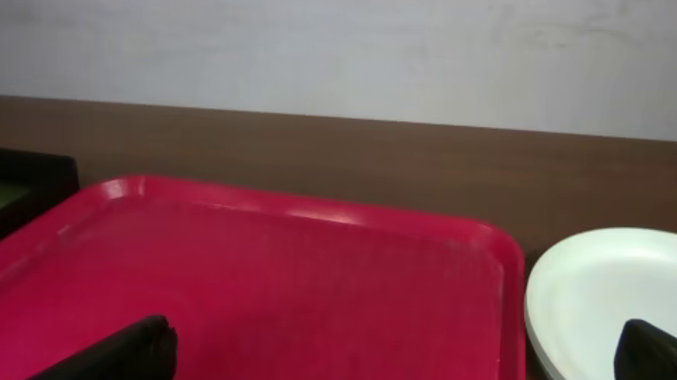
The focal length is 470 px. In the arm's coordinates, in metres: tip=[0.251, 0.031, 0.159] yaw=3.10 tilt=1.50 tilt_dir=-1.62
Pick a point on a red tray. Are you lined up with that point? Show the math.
Red tray: pixel (269, 287)
Going straight down, the gripper lands: below the image
Offset right in the image ≈ -0.094 m
Offset up in the image ≈ 0.196 m
Image right, in the arm's axes = (cos(yaw), sin(yaw)) = (cos(3.10), sin(3.10)) = (-0.999, 0.042)
Image up, in the arm's axes = (-sin(yaw), cos(yaw)) = (-0.042, -0.999)
Move = offset right · image right + offset up · image up = -0.094 · (-0.999, 0.042) + 0.196 · (-0.042, -0.999) = (0.086, -0.200) m
Target = tip + move = (0.251, 0.031) + (0.086, -0.200) = (0.337, -0.169) m
Length of the move = √(0.086² + (-0.200)²) = 0.218 m
Lined up (within 0.02 m)? 0.218 ≥ 0.02, so no
